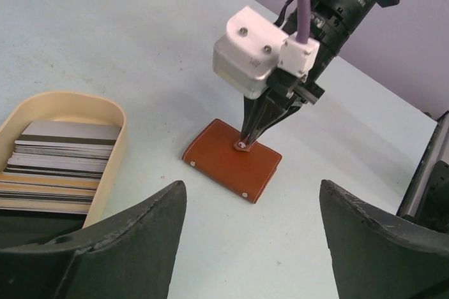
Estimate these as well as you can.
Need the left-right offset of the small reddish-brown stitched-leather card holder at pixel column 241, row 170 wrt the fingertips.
left: 1.5 centimeters
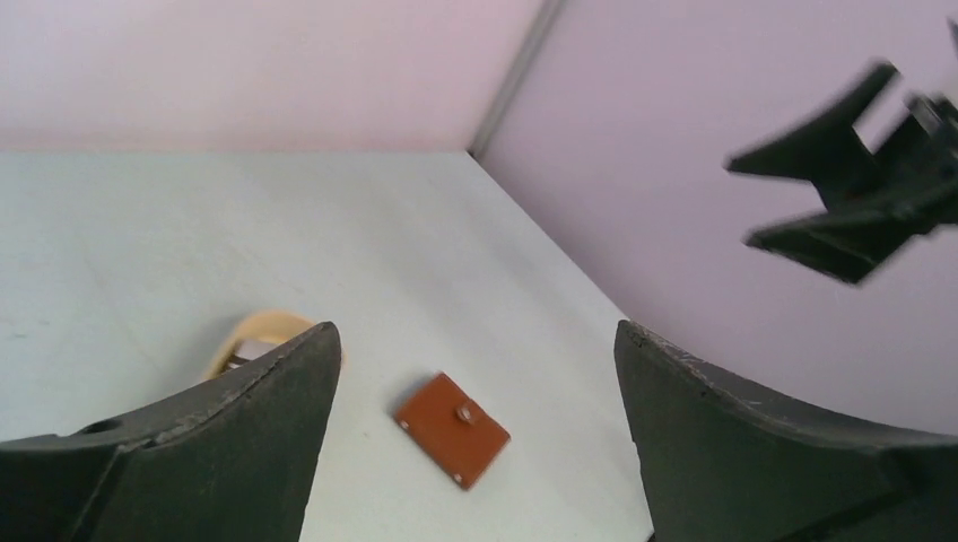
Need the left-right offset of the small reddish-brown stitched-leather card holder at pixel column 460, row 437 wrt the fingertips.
left: 2.0 centimeters
